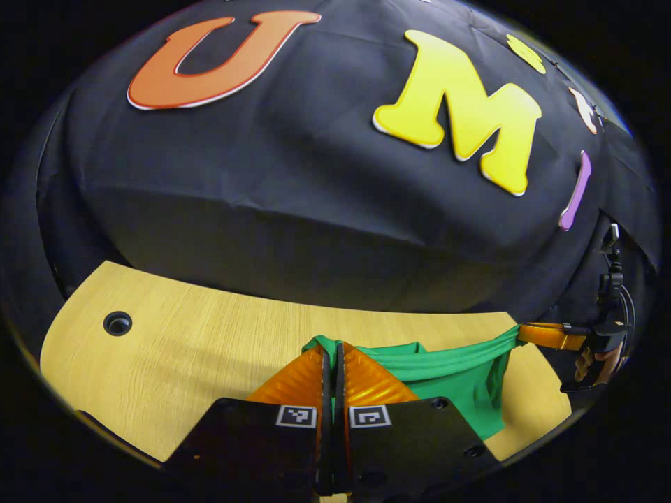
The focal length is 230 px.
[request] what depth is the wooden table at pixel x=193, y=349 at
[reply] 22.4 cm
[request] what depth is the point at x=244, y=257 at
[reply] 31.9 cm
[request] what depth is the point at x=481, y=249 at
[reply] 36.9 cm
[request] what depth is the point at x=262, y=198 at
[reply] 27.9 cm
[request] what depth is the point at x=373, y=139 at
[reply] 26.3 cm
[request] what depth is the point at x=189, y=392 at
[reply] 16.6 cm
